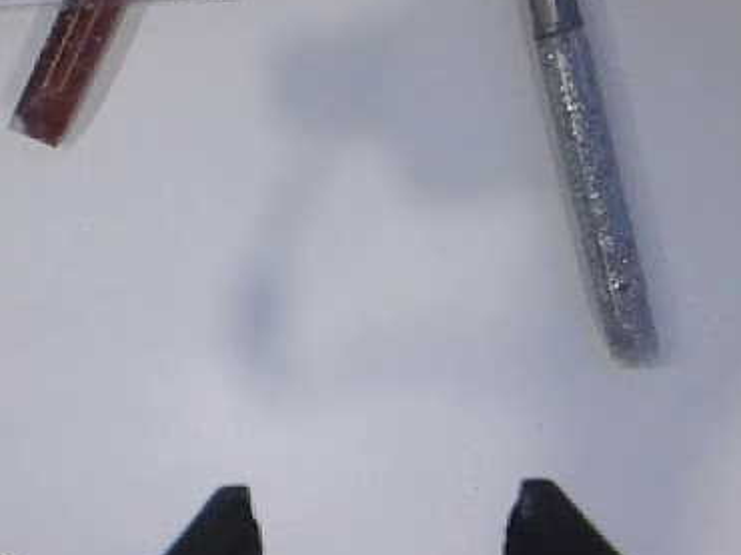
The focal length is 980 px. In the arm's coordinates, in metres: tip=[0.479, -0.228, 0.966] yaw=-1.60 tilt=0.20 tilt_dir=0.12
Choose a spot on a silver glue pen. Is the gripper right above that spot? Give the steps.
Silver glue pen: at (583, 133)
Where the gripper would land: (383, 257)
Offset right in the image ≈ 0.056 m
Offset up in the image ≈ 0.037 m
Image right, in the arm's axes = (cos(yaw), sin(yaw)) = (cos(-1.60), sin(-1.60)) = (-0.029, -1.000)
Image up, in the arm's axes = (-sin(yaw), cos(yaw)) = (1.000, -0.029)
Move = offset right × image right + offset up × image up = 0.056 × (-0.029, -1.000) + 0.037 × (1.000, -0.029) = (0.035, -0.057) m
Goal = tip + move = (0.479, -0.228) + (0.035, -0.057) = (0.514, -0.285) m
Length of the move = √(0.035² + (-0.057)²) = 0.067 m
Lined up (within 0.02 m)? 0.067 ≥ 0.02, so no
